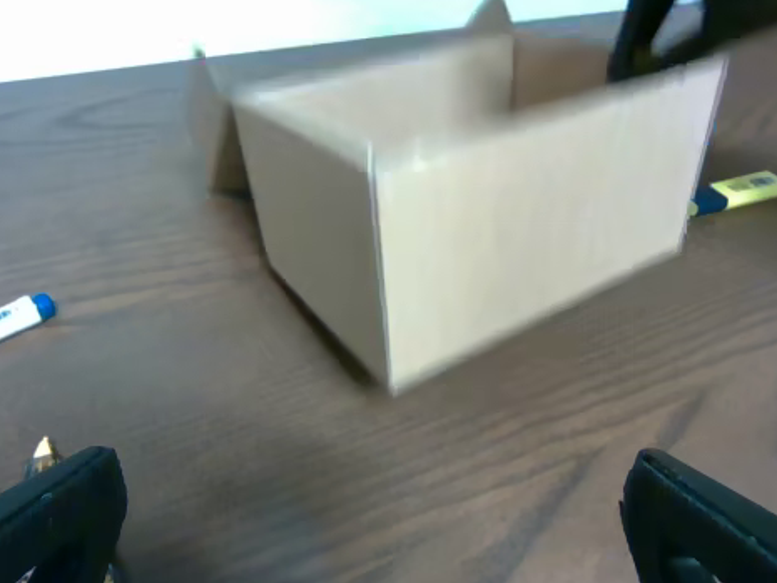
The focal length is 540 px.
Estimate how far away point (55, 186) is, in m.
0.389
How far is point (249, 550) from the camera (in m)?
0.219
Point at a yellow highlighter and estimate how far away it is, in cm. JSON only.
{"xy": [736, 192], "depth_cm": 41.4}
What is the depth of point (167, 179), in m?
0.404
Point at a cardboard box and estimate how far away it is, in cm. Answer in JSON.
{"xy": [475, 177], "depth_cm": 19.8}
